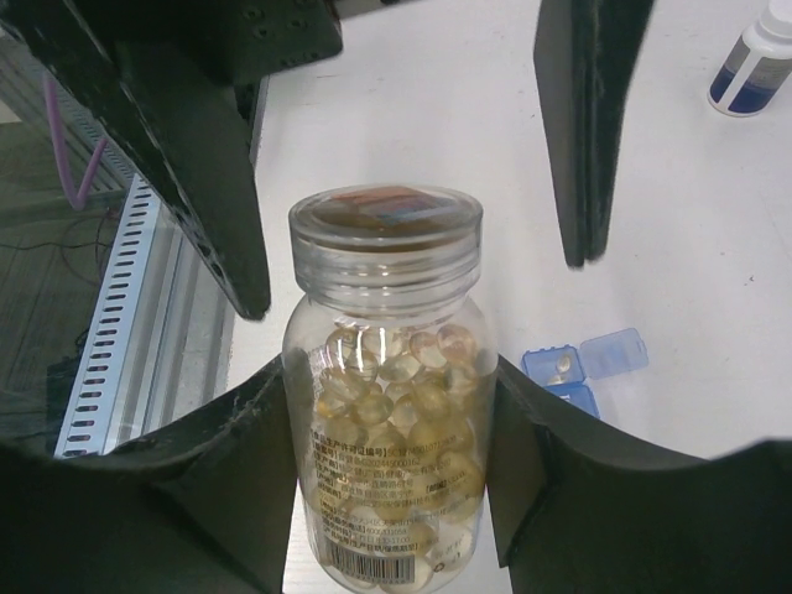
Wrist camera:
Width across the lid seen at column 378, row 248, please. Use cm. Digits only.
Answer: 3.6
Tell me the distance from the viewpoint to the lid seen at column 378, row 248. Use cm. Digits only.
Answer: 8.4
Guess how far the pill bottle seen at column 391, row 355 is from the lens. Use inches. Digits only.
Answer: 3.7
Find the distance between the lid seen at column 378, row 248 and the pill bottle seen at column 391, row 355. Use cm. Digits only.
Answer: 2.2
